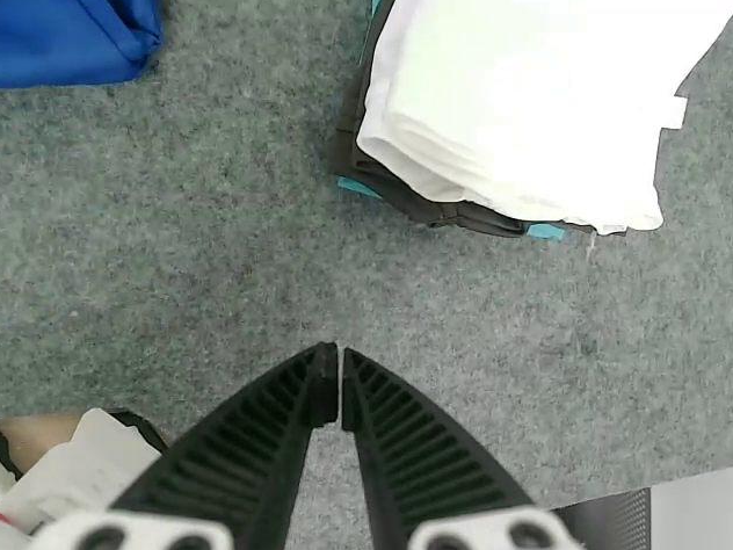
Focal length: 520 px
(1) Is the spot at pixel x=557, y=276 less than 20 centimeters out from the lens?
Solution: No.
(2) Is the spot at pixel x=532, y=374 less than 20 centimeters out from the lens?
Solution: No.
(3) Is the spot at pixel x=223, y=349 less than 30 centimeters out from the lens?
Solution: Yes.
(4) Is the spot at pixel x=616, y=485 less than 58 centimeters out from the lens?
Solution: Yes.
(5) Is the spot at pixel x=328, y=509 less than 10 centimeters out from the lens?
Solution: No.
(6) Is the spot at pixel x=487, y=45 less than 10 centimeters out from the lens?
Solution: No.
